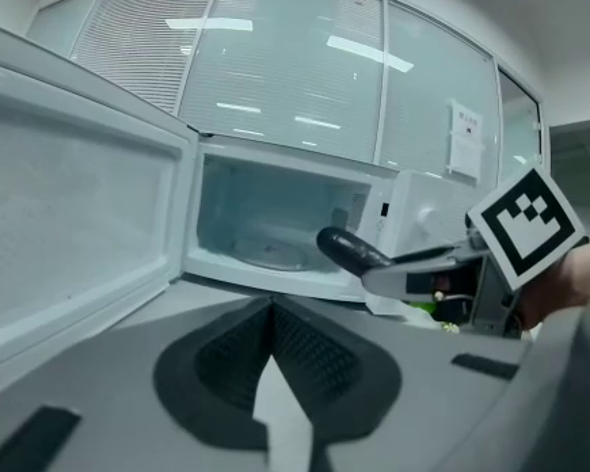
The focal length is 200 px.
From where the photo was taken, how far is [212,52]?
758 mm

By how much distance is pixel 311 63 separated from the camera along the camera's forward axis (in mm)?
840

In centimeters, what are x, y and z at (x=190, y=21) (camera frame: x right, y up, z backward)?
(-57.6, 122.2, -68.2)

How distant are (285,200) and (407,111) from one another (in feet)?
3.192

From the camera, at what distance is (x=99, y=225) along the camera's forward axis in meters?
0.144

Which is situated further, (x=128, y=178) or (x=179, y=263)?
(x=179, y=263)

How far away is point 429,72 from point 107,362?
5.649 feet

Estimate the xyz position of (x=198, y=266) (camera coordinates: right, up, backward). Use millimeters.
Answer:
(-160, -55, -323)

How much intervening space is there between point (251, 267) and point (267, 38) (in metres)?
1.182

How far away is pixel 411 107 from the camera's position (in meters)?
0.966

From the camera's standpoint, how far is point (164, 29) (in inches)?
26.35

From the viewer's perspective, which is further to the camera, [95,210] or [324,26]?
[324,26]

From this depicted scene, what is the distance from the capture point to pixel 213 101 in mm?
830

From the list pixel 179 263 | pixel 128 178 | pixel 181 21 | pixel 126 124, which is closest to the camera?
pixel 126 124

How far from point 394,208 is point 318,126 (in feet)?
2.576

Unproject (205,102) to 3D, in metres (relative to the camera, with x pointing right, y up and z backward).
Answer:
(-0.445, 0.667, -0.826)

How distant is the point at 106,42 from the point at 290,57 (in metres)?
1.250

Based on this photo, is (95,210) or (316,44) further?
(316,44)

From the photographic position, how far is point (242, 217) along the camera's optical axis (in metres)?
0.574

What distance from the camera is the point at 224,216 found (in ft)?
1.804

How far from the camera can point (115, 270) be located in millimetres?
178

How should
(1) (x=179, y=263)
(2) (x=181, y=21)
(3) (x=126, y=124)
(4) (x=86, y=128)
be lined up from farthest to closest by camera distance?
(2) (x=181, y=21) > (1) (x=179, y=263) > (3) (x=126, y=124) > (4) (x=86, y=128)

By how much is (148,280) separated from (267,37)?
1.247 metres
